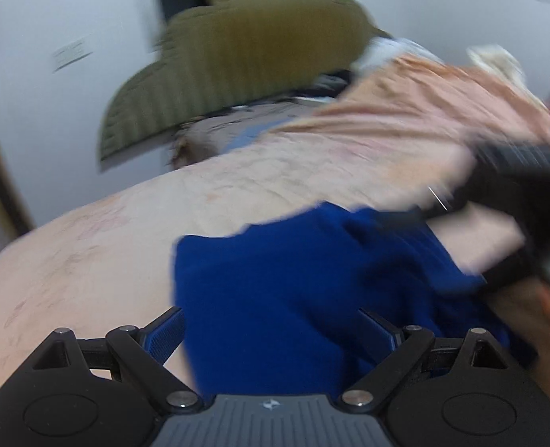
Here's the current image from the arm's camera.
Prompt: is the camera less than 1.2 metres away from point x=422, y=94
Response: yes

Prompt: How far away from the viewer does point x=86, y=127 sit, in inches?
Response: approximately 42.7 inches

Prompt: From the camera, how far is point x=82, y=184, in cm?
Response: approximately 116.5 centimetres

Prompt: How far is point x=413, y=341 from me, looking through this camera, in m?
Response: approximately 0.082 metres

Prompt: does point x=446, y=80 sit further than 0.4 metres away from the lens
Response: yes

